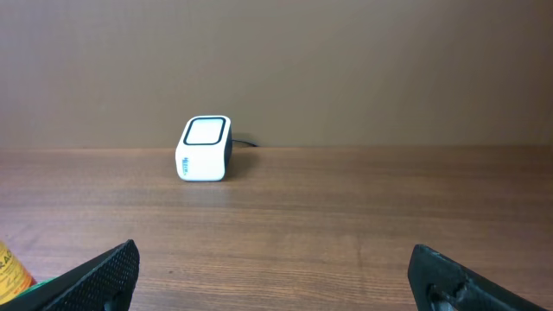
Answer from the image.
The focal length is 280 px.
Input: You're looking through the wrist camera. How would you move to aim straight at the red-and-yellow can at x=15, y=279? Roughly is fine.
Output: 10in to the left and 6in down.
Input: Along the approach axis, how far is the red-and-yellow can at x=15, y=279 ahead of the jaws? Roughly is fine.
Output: Approx. 5in.
